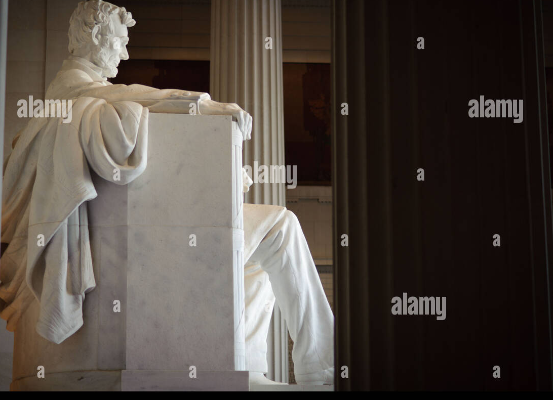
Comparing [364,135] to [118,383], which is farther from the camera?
[118,383]

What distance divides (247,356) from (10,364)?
4.41 meters

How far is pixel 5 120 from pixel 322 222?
24.6 ft

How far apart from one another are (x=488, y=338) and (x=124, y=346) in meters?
2.43

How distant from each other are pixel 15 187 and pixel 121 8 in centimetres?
157

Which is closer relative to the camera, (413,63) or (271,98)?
(413,63)

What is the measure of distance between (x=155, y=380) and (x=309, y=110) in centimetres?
1297

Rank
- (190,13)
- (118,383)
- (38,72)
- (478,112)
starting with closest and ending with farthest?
1. (478,112)
2. (118,383)
3. (38,72)
4. (190,13)

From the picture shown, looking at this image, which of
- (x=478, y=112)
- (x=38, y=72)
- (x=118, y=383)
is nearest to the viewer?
(x=478, y=112)

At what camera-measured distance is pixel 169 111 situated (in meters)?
5.44

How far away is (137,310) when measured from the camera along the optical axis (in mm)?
5089

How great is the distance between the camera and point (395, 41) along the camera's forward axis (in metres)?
3.49

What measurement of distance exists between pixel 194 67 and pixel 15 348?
39.4ft

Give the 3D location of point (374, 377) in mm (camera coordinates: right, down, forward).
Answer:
(366, 661, 3324)

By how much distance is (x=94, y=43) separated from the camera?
6.11 m

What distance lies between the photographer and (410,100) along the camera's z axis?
3433mm

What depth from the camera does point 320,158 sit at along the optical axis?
56.9 feet

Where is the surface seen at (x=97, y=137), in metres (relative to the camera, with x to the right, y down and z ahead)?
(-1.03, -0.36, 5.14)

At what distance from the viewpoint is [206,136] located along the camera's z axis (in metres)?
5.37

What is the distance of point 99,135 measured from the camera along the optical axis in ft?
16.9

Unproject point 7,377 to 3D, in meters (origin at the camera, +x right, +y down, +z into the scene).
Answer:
(-2.90, 1.92, 9.62)

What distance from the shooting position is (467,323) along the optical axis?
10.7 ft
